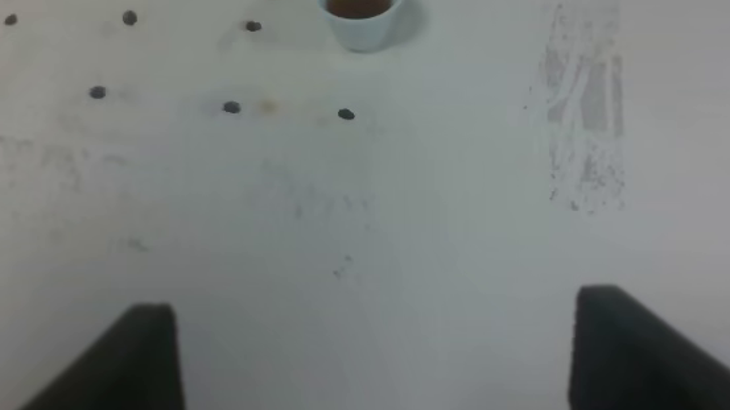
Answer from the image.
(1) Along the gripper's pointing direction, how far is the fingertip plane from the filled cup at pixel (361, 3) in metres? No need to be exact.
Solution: 0.41 meters
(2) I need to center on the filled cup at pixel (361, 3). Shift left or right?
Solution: right
